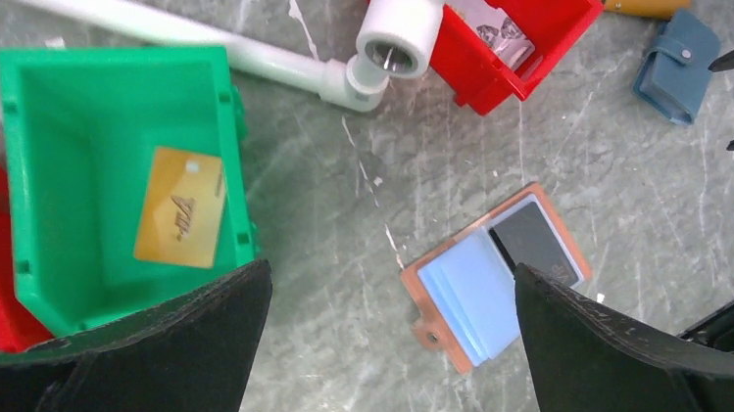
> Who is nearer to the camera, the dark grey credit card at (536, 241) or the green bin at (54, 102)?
The green bin is closer.
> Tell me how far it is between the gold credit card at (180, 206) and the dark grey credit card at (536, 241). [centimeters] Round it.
Around 30 centimeters.
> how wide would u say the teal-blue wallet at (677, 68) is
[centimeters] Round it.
roughly 7 centimeters
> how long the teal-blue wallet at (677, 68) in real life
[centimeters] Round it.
It comes to about 11 centimeters.
